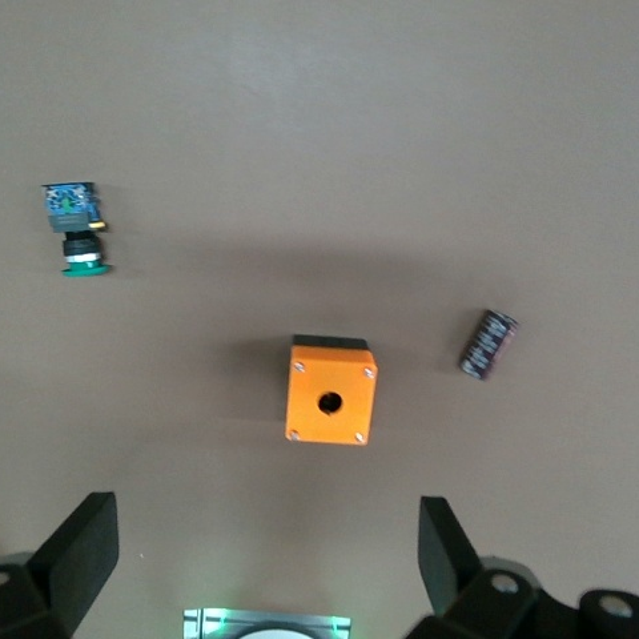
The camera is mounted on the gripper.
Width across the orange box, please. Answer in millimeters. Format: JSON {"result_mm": 72}
